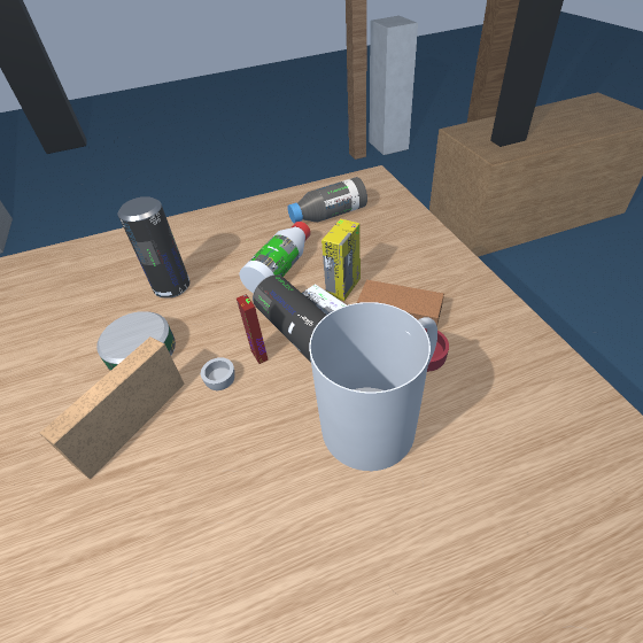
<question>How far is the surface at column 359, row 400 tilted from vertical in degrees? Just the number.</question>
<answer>0</answer>
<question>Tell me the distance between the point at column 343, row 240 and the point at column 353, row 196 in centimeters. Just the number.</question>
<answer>20.9</answer>
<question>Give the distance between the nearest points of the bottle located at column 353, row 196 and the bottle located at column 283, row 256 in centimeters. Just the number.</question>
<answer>2.5</answer>
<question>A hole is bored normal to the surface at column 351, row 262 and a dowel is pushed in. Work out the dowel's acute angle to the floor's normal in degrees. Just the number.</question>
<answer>90</answer>
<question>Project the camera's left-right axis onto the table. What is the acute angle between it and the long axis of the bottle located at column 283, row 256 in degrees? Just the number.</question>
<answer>62</answer>
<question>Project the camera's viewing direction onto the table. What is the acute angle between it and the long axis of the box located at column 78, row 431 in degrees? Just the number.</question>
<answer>36</answer>
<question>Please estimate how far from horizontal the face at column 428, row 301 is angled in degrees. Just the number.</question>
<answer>0</answer>
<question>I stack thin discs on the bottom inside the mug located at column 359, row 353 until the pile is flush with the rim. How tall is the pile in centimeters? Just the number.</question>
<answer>12.8</answer>
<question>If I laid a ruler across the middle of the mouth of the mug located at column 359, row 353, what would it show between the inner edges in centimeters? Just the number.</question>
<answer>9.7</answer>
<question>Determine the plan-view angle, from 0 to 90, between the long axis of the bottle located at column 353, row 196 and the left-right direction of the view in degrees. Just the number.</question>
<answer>26</answer>
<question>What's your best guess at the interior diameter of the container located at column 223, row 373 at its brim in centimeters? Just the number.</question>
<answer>2.8</answer>
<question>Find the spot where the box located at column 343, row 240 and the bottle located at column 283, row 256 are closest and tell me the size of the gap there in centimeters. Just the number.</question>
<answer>6.4</answer>
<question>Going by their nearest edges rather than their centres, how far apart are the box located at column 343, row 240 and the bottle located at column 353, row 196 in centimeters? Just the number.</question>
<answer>12.5</answer>
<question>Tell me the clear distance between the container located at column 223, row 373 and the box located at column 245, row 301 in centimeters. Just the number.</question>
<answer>2.9</answer>
